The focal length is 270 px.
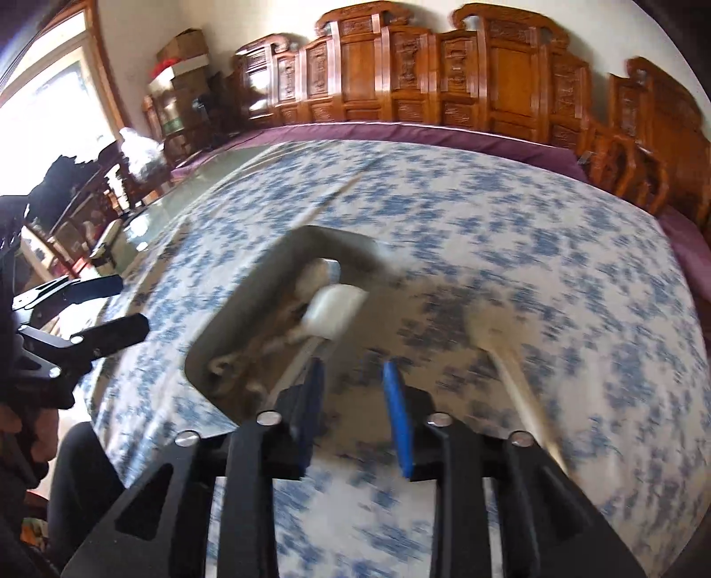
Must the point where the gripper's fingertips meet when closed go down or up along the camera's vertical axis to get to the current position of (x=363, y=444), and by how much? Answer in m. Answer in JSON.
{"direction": "down", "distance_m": 0.079}

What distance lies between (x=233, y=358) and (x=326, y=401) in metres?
0.11

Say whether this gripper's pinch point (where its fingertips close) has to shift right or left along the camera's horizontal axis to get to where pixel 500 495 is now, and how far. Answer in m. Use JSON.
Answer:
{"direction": "right", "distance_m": 0.040}

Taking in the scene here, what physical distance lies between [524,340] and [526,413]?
74mm

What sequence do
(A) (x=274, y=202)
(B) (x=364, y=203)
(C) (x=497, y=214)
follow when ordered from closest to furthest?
(C) (x=497, y=214) < (B) (x=364, y=203) < (A) (x=274, y=202)

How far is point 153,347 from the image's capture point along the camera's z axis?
29.3cm

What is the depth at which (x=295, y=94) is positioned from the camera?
1.20m

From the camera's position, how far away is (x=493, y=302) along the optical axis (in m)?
0.26

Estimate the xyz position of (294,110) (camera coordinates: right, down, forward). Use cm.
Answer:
(-33.7, -108.1, 126.4)

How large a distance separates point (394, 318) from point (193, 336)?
240mm

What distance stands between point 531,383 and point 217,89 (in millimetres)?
2252

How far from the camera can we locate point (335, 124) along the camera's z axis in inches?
44.83

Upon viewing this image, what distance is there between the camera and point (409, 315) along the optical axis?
10.59 inches

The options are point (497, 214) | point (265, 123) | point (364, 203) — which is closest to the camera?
point (497, 214)

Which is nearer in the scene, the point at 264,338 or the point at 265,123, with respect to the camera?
the point at 264,338

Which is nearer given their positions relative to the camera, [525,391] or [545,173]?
[525,391]

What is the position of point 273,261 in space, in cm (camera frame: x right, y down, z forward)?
(-8.7, -4.2, 28.6)

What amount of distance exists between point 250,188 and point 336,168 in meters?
0.19

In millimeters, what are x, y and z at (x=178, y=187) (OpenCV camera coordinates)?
(-559, -357, 688)

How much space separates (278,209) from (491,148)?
2.598 ft

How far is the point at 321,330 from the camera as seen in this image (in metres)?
0.25

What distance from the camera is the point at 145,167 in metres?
1.25

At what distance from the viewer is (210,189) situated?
585mm

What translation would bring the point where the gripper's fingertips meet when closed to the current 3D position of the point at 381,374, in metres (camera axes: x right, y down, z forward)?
(0.024, 0.029, 0.106)

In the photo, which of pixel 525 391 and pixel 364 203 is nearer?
pixel 525 391

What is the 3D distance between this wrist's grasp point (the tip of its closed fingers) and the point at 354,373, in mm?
113

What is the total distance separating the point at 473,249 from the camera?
1.028 feet
